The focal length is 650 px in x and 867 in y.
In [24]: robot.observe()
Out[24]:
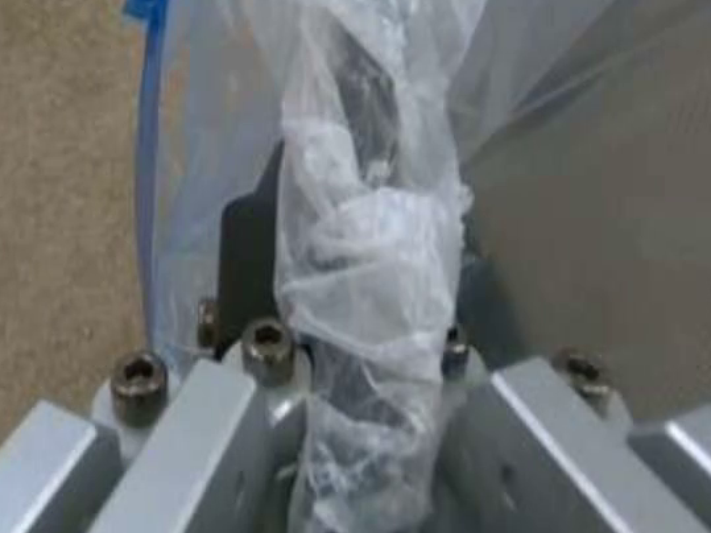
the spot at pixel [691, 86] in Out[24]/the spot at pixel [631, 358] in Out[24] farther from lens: The spot at pixel [631, 358] in Out[24].
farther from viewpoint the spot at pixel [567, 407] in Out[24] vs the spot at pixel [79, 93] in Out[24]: The spot at pixel [79, 93] in Out[24].
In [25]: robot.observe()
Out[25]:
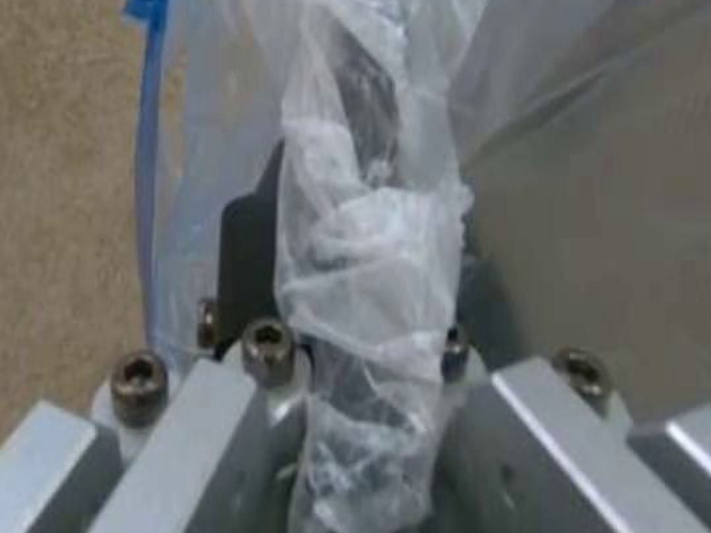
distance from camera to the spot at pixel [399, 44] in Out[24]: 4.1 inches.
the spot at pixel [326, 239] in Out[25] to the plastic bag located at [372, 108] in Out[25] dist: 0.7 inches.
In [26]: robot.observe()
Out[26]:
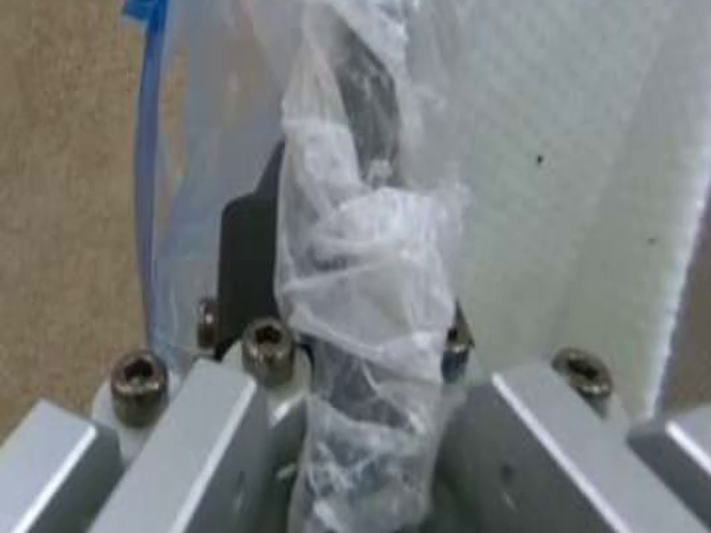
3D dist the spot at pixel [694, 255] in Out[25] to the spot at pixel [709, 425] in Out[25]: 7.3 inches.
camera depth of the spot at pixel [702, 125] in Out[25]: 9.3 inches.
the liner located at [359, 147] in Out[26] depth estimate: 3.9 inches.
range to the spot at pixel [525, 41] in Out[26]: 5.6 inches.
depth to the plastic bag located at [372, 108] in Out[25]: 4.1 inches.
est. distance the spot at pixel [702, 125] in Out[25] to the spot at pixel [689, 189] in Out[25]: 0.7 inches.
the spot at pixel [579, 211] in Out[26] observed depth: 6.6 inches.
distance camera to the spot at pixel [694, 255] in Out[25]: 10.0 inches.
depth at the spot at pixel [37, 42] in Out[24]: 13.9 inches.
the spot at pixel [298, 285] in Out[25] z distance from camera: 3.9 inches.
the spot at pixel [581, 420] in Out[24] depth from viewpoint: 3.4 inches.
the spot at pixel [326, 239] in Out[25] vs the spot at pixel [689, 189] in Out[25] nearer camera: The spot at pixel [326, 239] in Out[25].
